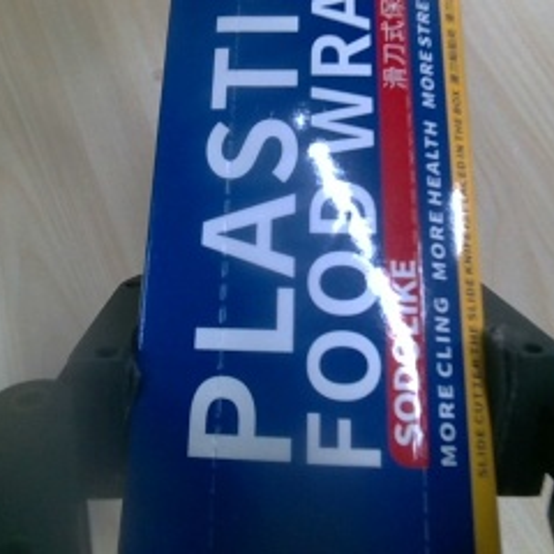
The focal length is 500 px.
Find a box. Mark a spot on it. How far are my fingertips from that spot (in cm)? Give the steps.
Where the fingertips would meet: at (290, 305), depth: about 11.2 cm
Box: at (310, 446), depth: about 6.2 cm
Ahead = object depth - fingertip depth = 6.2 - 11.2 = -5.0 cm
Right of the fingertips: about -0.1 cm
Down from the fingertips: about 1.5 cm
Distance = sqrt(ahead^2 + right^2 + down^2) = sqrt((-5.0)^2 + (-0.1)^2 + 1.5^2) = 5.2 cm
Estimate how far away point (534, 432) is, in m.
0.069
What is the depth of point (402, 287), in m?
0.066
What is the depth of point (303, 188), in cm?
6.7
